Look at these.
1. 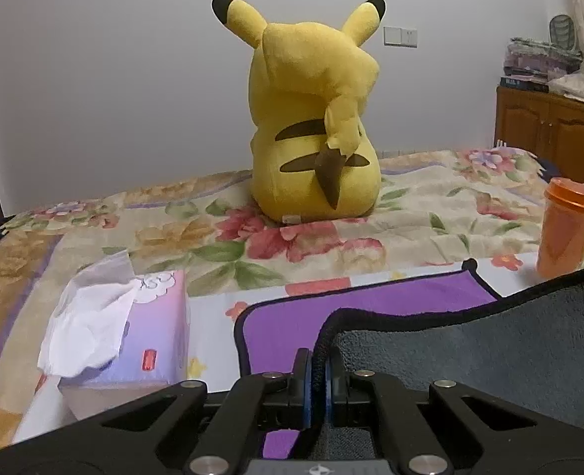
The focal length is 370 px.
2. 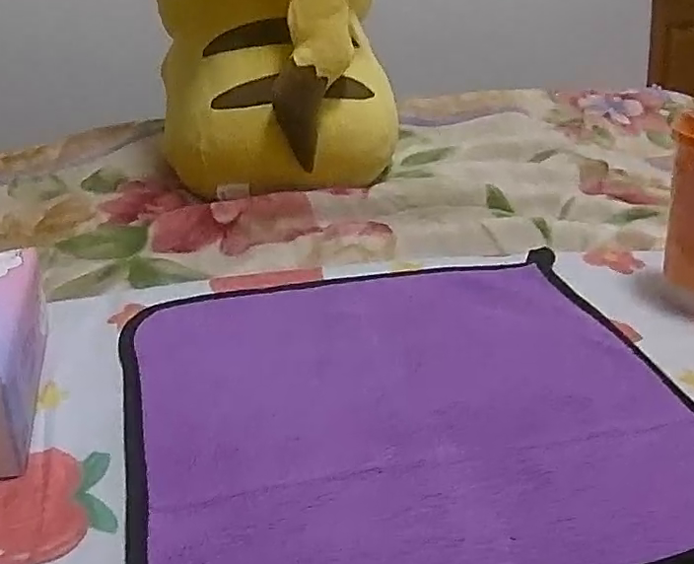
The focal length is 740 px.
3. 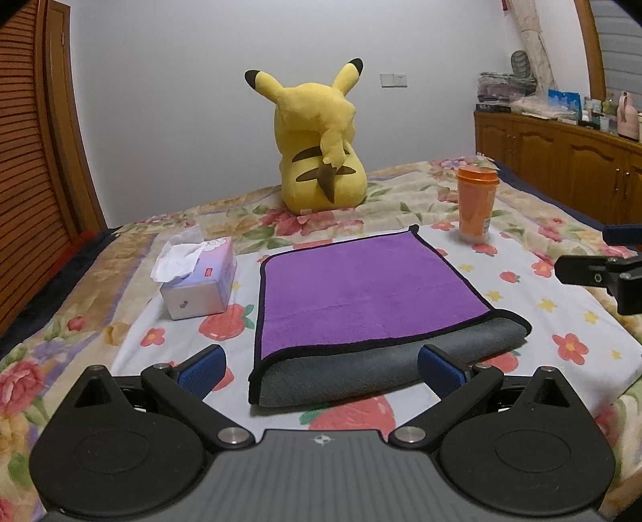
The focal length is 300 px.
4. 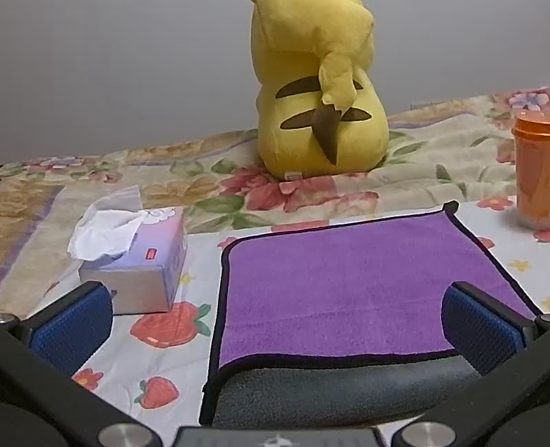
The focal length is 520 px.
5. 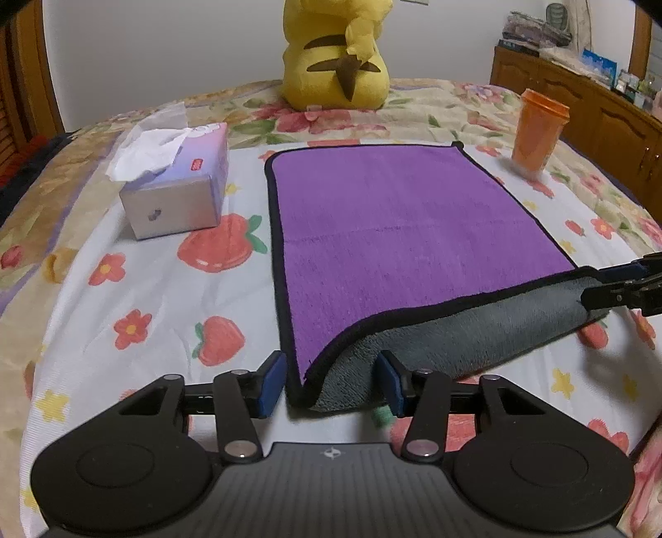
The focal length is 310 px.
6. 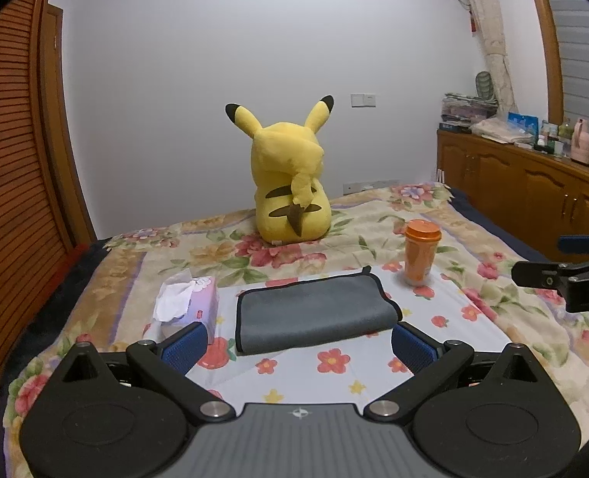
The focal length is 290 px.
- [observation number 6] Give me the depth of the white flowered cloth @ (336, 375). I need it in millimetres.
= 403
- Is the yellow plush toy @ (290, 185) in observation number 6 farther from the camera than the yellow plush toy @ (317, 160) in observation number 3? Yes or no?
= Yes
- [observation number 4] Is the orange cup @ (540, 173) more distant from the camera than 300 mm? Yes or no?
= Yes
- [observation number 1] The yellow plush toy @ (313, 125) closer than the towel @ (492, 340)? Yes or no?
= No
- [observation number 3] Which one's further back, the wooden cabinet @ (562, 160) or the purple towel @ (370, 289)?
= wooden cabinet
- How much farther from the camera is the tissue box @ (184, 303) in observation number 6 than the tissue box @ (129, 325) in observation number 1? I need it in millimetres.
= 231
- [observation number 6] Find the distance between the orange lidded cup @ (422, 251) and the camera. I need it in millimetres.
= 552
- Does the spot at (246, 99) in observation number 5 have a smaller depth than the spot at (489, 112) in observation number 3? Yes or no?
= Yes
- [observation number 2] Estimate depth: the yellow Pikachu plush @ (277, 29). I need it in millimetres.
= 667
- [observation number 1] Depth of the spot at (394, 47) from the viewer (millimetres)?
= 1511
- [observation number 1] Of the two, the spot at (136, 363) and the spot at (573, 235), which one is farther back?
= spot at (573, 235)
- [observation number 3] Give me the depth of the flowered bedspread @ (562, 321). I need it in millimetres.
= 293
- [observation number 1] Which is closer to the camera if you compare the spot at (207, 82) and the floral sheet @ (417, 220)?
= floral sheet @ (417, 220)
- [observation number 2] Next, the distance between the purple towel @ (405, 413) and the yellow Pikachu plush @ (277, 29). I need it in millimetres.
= 447
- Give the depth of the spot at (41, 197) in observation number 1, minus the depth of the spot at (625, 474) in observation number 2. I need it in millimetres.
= 1139
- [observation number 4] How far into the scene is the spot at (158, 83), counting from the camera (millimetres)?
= 1801
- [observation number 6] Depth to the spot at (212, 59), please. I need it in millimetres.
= 1438
